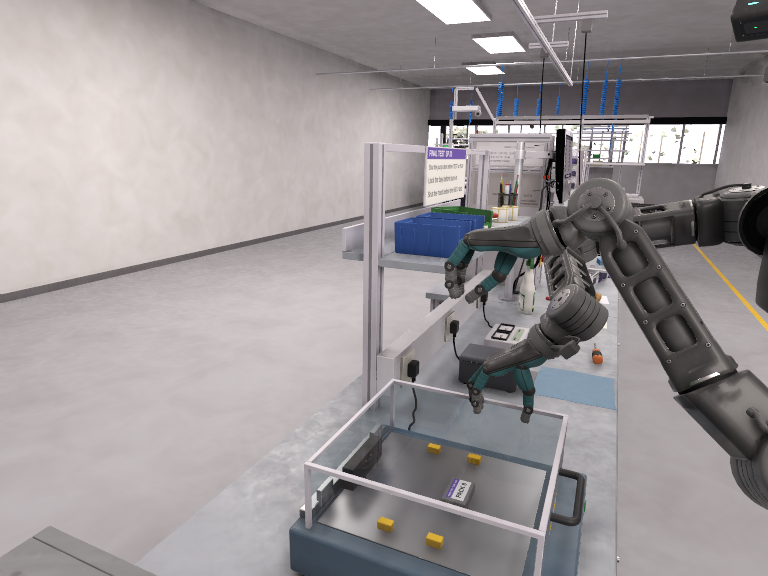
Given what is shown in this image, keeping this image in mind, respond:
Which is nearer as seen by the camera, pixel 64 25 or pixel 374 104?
pixel 64 25

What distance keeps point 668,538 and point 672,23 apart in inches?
289.00

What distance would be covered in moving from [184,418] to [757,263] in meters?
7.860

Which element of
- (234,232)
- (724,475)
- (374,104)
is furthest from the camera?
(374,104)

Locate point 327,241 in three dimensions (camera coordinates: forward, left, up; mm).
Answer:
(8353, 929, 765)

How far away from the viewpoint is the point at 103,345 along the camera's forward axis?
373.4cm

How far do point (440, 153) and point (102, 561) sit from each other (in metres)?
1.337

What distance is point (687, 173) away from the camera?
40.034ft

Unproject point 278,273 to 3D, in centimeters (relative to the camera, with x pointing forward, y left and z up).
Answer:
(606.9, 126.1, 17.3)

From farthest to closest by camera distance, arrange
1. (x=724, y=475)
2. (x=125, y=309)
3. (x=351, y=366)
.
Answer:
(x=125, y=309), (x=351, y=366), (x=724, y=475)

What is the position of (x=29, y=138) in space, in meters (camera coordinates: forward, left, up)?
(4.767, 3.328, 1.403)

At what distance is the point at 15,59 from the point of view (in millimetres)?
4579

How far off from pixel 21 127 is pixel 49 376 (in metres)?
2.810

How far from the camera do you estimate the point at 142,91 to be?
581.5 centimetres

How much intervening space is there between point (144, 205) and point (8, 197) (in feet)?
4.918

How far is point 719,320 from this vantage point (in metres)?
4.594

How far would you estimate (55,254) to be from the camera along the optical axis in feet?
16.810

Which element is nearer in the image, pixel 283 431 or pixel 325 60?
pixel 283 431

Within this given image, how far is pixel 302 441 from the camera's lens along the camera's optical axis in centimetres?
118.9

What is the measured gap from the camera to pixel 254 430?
263.0 centimetres

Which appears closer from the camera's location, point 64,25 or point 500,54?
point 64,25

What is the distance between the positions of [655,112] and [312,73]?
8.458 m

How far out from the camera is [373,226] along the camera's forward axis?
1.213 metres
